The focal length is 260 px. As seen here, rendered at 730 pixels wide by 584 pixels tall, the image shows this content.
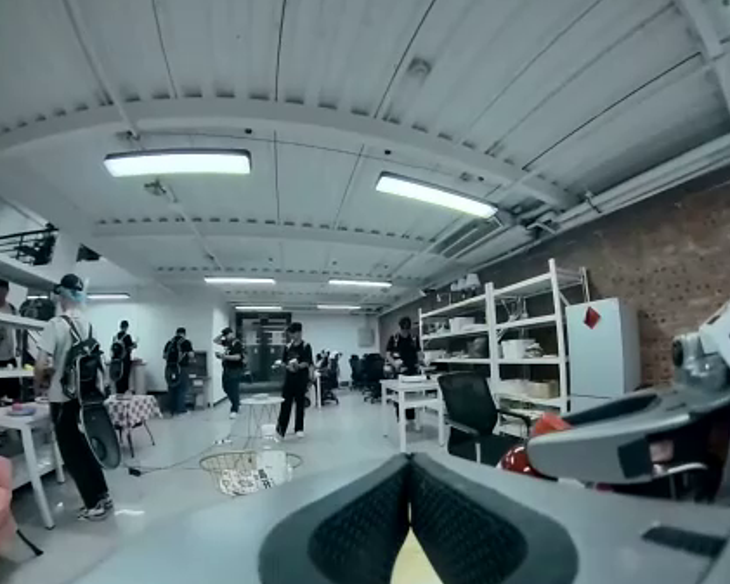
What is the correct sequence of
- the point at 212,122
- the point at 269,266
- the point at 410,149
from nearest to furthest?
the point at 212,122 < the point at 410,149 < the point at 269,266

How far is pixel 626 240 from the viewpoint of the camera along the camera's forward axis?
6.271ft

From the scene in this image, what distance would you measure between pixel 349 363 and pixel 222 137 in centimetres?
476.4

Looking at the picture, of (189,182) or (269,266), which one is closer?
(189,182)

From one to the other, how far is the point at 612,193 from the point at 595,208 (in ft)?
0.874

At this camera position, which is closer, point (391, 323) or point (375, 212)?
point (375, 212)

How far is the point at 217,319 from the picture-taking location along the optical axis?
548.4 cm

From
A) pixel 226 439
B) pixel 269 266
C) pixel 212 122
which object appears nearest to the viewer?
pixel 212 122

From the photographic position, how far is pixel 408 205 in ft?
10.371

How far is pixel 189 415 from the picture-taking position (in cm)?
430.4

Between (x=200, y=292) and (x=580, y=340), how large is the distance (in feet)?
21.793

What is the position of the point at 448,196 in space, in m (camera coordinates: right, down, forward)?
(0.738, -0.887, 2.270)

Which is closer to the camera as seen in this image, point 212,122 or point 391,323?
point 212,122

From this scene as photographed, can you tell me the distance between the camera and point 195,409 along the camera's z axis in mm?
4779

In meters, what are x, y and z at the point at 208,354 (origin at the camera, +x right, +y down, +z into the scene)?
(-3.438, 1.276, 5.279)

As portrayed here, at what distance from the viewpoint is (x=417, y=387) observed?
9.493 ft

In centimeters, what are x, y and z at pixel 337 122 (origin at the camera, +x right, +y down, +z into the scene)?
(-22.7, -125.3, 180.3)

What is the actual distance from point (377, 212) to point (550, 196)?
205.5 centimetres

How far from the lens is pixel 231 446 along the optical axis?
2.904 metres

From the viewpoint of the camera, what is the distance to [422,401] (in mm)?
2913

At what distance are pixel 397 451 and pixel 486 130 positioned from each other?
11.197ft

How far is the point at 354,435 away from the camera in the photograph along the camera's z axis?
3.349m

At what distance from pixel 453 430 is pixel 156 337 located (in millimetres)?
6197
